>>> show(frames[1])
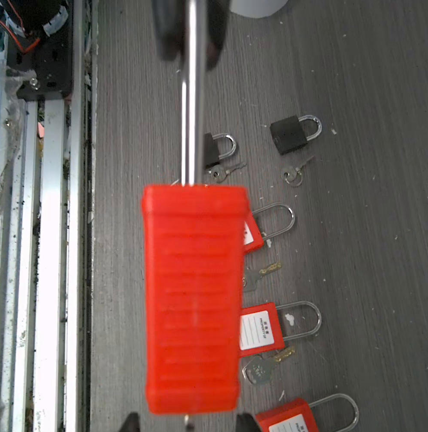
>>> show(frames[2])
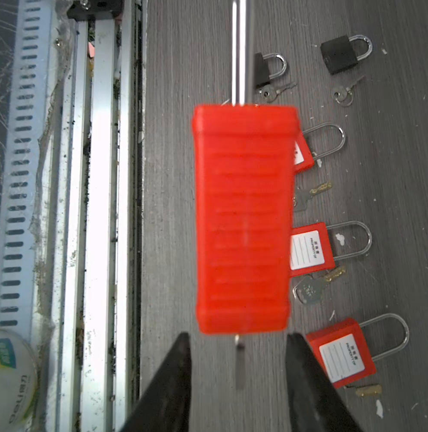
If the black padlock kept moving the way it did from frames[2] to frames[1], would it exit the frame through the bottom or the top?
the bottom
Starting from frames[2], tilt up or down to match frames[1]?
up
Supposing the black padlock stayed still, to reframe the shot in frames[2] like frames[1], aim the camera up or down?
up
